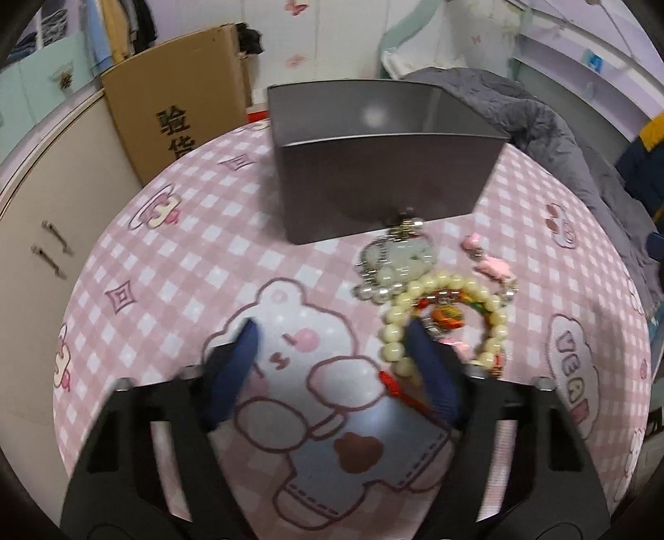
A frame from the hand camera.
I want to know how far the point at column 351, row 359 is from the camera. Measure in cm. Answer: Maybe 11.5 centimetres.
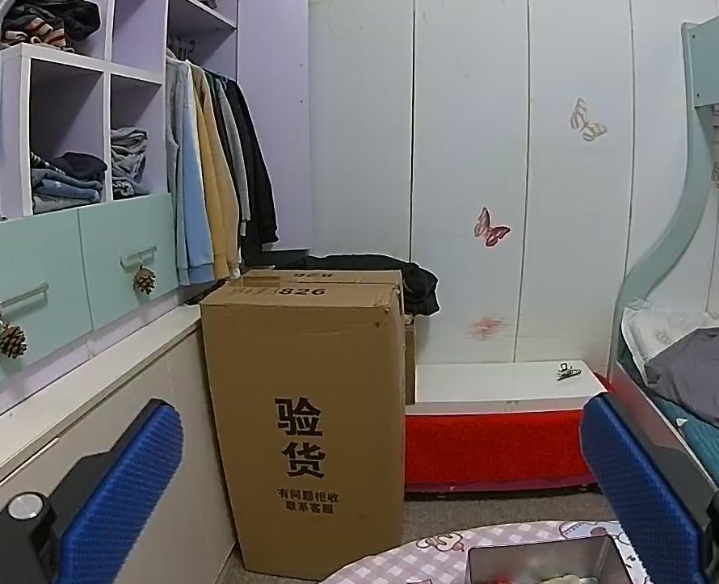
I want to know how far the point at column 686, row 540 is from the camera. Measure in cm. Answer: Maybe 6.3 centimetres.
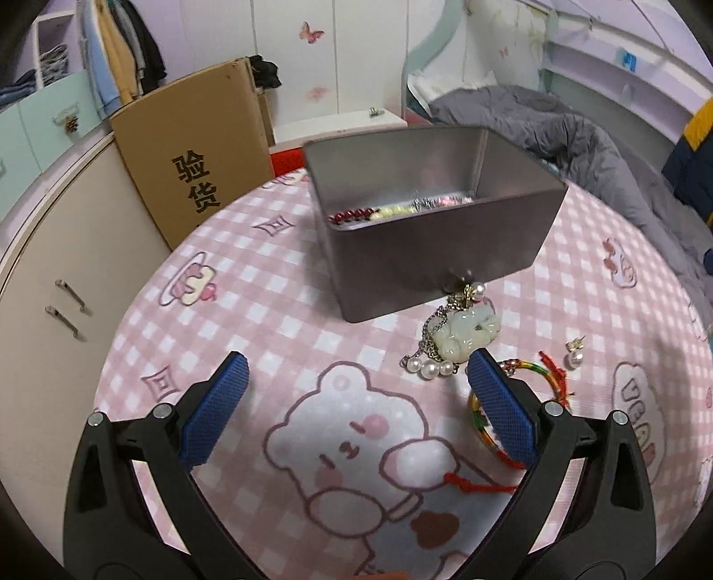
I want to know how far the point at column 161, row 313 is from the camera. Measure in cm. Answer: Maybe 15.9 centimetres.
